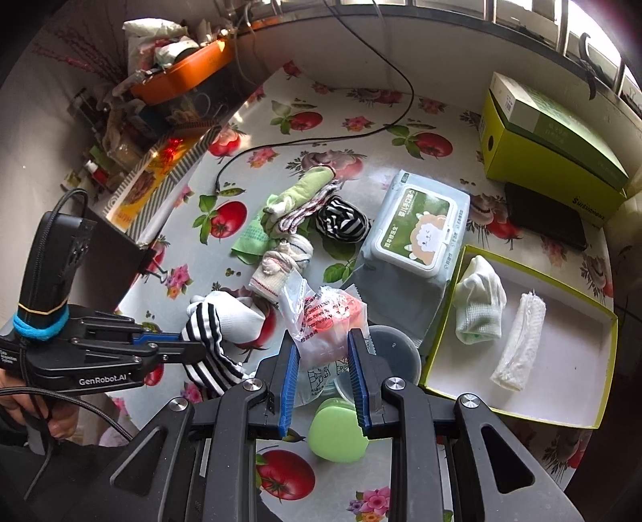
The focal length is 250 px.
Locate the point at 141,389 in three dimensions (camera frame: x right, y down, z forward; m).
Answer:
(-0.275, 0.178, 0.273)

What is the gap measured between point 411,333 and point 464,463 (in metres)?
0.175

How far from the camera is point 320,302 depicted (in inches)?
4.80

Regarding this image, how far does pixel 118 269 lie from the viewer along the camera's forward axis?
1.262ft

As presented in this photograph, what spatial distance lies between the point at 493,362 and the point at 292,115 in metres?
0.539

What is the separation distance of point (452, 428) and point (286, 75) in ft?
2.037

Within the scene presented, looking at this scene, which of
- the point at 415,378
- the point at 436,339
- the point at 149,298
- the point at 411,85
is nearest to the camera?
the point at 415,378

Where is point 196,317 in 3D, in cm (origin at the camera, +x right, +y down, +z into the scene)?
(-10.4, 3.7, 18.6)

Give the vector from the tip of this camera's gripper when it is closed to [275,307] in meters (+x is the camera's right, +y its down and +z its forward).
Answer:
(-0.053, 0.003, 0.153)

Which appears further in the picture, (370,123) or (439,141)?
(370,123)

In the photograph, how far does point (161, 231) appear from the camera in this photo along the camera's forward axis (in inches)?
15.05

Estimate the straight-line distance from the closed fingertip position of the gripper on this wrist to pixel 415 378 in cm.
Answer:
9.4

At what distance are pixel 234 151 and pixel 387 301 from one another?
1.297 feet

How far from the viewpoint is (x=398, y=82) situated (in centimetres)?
37.7

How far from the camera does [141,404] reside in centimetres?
26.3

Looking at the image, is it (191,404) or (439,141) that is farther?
(439,141)

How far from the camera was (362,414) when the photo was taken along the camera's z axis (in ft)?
0.233

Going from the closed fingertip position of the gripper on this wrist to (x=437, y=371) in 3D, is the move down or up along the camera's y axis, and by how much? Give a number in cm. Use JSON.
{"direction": "down", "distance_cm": 6.3}

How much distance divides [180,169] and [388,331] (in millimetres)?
507

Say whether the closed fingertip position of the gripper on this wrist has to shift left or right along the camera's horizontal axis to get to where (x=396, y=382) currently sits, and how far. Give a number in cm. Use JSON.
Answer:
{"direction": "right", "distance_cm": 2.6}

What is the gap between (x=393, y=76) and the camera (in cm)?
37.0

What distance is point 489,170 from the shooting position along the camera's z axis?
0.283m

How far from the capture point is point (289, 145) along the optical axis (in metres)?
0.399

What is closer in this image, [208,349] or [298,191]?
[208,349]

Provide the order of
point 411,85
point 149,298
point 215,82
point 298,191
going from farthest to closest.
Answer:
point 215,82 → point 411,85 → point 149,298 → point 298,191

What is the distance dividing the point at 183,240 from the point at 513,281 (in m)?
0.472

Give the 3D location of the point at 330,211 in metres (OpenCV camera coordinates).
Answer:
(0.012, -0.074, 0.290)
